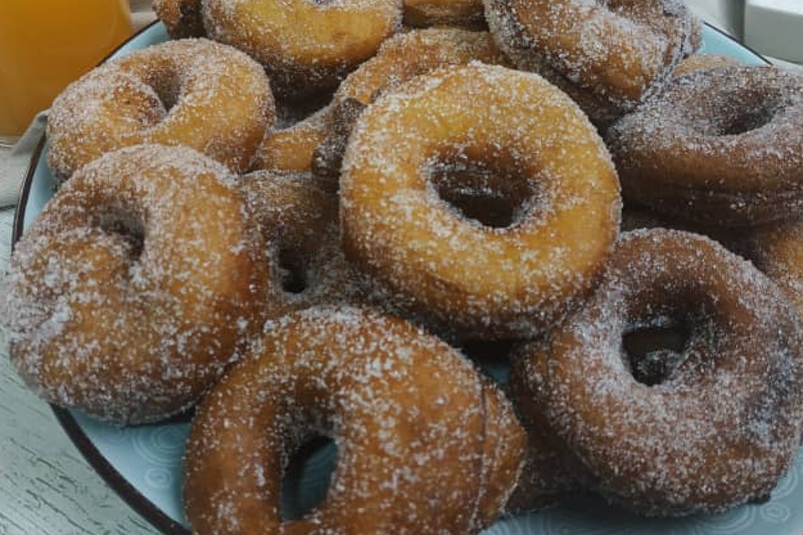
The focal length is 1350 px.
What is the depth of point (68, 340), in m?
0.37
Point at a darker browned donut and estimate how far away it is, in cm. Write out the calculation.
Pixel: (702, 391)
Edge pixels: (589, 301), (784, 473)
Apparent size = √((784 - 589)² + (473 - 301)²) = 260 px
True size ≈ 7.2 cm
Depth = focal length · true size / apparent size = 1350 · 7.2 / 260 = 37.4 cm
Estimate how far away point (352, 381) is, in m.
0.35
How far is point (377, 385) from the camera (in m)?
0.35
